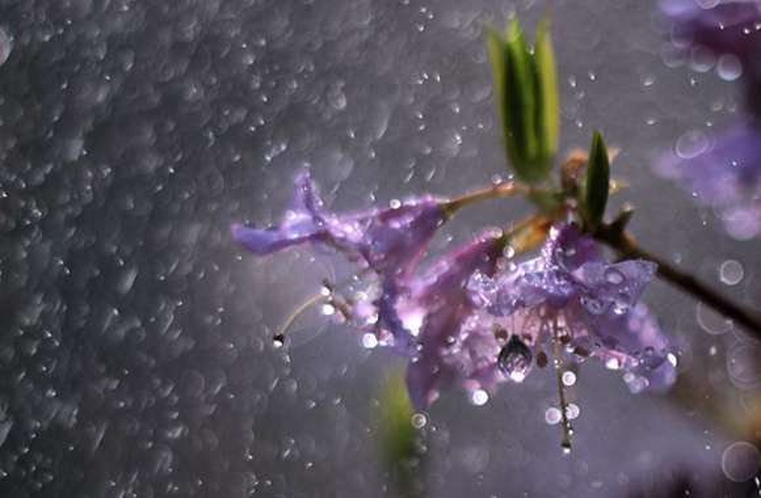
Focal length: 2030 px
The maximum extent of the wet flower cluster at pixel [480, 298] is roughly 5 cm.
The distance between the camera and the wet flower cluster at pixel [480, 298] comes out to 22 cm.
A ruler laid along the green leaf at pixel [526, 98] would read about 2 cm.
